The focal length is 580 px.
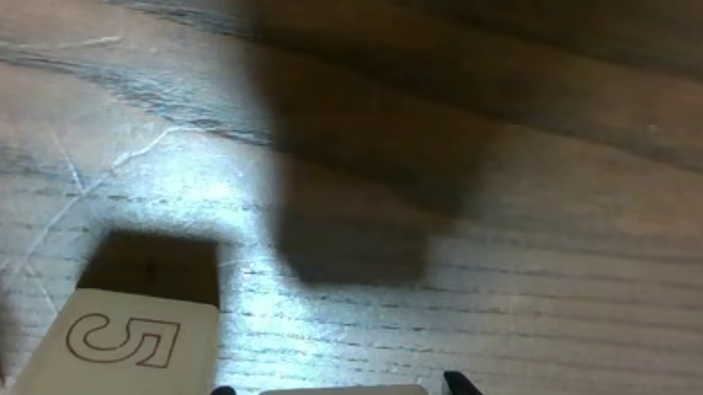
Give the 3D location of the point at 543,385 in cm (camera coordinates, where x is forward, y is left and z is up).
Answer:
(13.2, -4.4, -4.3)

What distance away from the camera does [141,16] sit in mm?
91

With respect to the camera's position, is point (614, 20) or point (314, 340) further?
point (314, 340)

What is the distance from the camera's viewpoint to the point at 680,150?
0.107 metres

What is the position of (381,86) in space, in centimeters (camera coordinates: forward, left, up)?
(9.9, -0.5, 1.9)

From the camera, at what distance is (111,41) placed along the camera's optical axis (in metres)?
0.093

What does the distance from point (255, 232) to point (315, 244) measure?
12 mm

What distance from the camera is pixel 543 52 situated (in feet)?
0.319

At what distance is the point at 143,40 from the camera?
93 millimetres

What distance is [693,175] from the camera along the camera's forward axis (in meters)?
0.109

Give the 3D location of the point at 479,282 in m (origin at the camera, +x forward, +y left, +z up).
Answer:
(0.118, -0.026, -0.017)

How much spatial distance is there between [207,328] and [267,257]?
0.018m

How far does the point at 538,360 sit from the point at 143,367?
0.083 m

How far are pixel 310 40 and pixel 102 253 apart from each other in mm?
58

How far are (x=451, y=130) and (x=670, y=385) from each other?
0.084m

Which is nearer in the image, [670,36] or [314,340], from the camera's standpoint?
[670,36]

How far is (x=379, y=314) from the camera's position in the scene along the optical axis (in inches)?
4.74

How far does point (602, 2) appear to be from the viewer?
3.71 inches

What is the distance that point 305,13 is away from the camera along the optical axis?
0.092m

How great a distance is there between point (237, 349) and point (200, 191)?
38mm

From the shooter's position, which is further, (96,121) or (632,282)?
(632,282)
